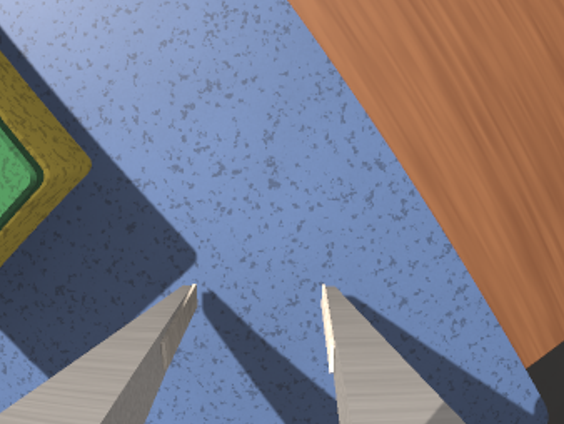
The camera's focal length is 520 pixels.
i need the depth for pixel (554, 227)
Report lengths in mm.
148mm

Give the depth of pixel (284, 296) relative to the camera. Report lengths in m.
0.148m

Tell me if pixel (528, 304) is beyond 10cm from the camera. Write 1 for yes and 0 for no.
1

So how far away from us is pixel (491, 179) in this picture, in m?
0.145m

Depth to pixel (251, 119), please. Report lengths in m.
0.139m

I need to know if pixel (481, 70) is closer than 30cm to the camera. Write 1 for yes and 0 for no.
1

